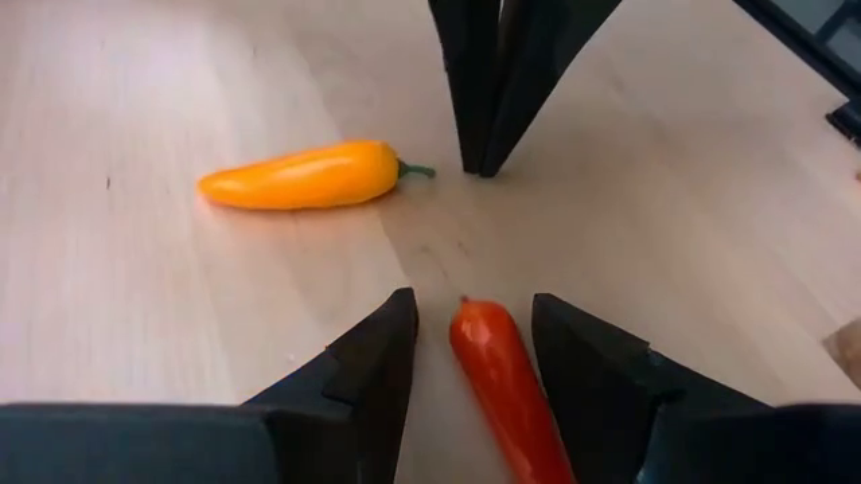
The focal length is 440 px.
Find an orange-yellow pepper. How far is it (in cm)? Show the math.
Pixel: (303, 176)
Endpoints: (309, 149), (322, 207)
Size in the image = √((322 − 309)² + (207 − 149)²) = 59 px
Actual size ≈ 1.6 cm
Depth = focal length × actual size ÷ size in the image = 440 × 1.6 ÷ 59 = 11.9 cm
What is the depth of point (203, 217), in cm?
11.8
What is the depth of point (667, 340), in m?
0.12
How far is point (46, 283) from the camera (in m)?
0.10
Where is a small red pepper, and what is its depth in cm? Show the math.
Pixel: (505, 391)
Endpoints: (479, 406), (539, 381)
Size in the image = √((539 − 479)² + (406 − 381)²) = 65 px
Actual size ≈ 1.5 cm
Depth = focal length × actual size ÷ size in the image = 440 × 1.5 ÷ 65 = 10.2 cm
